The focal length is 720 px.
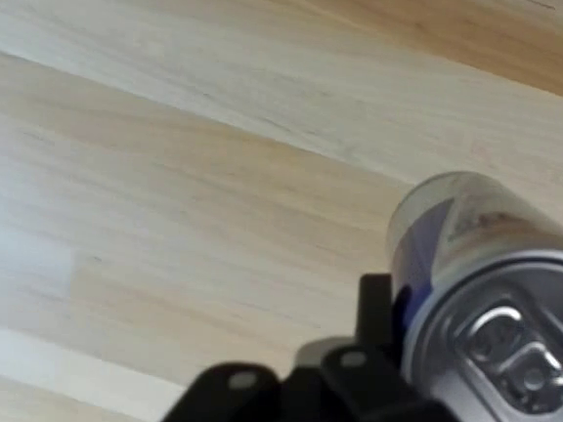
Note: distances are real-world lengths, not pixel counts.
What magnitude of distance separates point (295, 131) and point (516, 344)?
25.9 cm

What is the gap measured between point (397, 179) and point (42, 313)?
0.235 m

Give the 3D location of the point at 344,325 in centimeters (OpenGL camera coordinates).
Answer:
(3.7, -6.7, -41.6)

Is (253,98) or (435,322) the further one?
(253,98)

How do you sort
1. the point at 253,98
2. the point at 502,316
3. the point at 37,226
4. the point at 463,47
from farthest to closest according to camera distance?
the point at 37,226, the point at 253,98, the point at 463,47, the point at 502,316

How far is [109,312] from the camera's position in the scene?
0.449 metres

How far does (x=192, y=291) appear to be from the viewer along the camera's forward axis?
1.412 ft

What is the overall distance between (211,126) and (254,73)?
38 millimetres

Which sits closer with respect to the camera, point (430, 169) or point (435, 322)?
point (435, 322)

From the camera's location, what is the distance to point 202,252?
16.56 inches

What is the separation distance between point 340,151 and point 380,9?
2.97 inches

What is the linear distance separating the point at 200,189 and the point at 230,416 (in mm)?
304

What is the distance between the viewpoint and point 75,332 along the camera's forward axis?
1.505 feet

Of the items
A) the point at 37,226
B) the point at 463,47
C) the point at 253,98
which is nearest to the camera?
the point at 463,47

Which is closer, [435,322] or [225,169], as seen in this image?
[435,322]

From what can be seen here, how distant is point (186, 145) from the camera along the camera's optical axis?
40.1cm

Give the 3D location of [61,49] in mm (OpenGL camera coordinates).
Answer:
(-114, 84, -399)

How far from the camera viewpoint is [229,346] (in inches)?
17.25

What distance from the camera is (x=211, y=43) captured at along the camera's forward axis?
38.0 centimetres

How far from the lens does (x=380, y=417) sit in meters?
0.099

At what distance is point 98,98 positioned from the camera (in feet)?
1.327

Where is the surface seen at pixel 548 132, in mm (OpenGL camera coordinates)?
(136, 40, -353)

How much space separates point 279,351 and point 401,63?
18.5 cm
